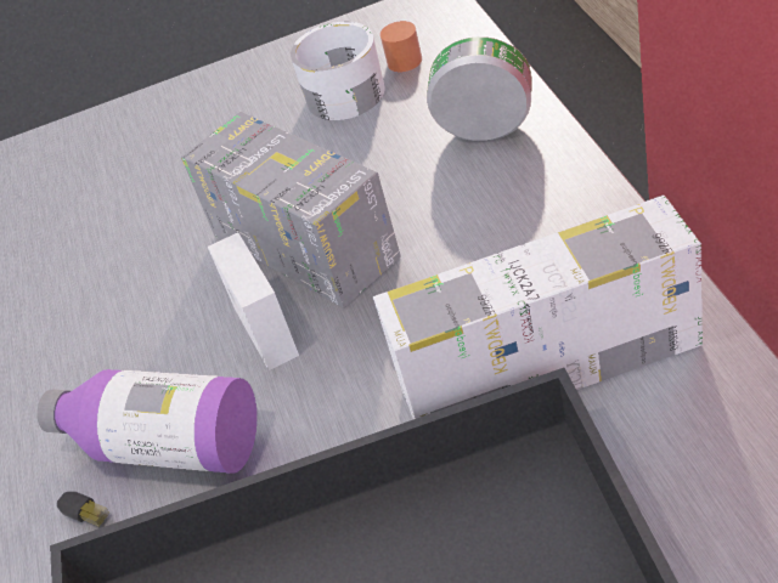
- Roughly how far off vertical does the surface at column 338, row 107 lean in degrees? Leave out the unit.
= 2
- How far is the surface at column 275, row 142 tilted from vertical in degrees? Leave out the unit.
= 90
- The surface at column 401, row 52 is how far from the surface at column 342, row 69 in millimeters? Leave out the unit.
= 80
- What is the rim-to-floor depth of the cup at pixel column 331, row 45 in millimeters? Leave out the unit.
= 51
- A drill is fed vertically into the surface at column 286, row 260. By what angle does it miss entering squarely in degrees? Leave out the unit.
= 90
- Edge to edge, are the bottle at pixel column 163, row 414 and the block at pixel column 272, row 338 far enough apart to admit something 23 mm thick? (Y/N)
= Y.
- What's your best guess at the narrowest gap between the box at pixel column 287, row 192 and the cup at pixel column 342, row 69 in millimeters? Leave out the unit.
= 99
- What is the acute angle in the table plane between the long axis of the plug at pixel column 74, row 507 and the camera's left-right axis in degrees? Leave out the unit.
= 29
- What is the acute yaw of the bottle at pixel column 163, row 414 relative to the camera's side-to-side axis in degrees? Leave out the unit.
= 14
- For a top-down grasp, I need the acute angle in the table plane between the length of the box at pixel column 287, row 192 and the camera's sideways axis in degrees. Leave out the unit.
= 43
